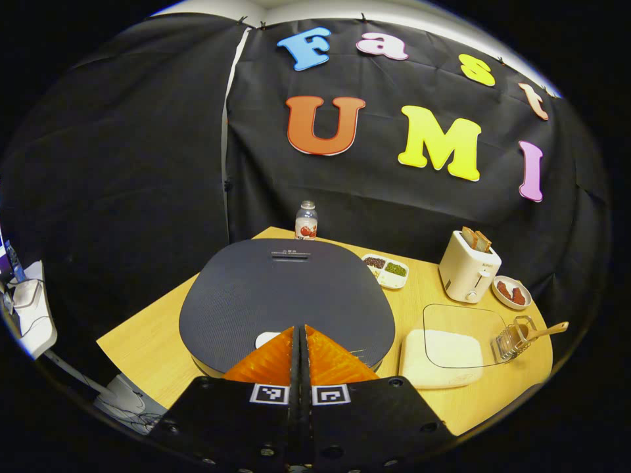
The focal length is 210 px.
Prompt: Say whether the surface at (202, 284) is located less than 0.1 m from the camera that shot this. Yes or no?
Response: no

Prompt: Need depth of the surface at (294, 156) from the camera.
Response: Roughly 0.75 m.

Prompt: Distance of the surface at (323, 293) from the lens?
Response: Around 0.19 m.

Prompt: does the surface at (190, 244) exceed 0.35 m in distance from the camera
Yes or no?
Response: yes

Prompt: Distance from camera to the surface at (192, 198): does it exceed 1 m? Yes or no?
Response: no

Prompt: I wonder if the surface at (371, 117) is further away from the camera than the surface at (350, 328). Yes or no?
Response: yes

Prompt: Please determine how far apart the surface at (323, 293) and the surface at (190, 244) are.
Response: I'd say 0.86 m.

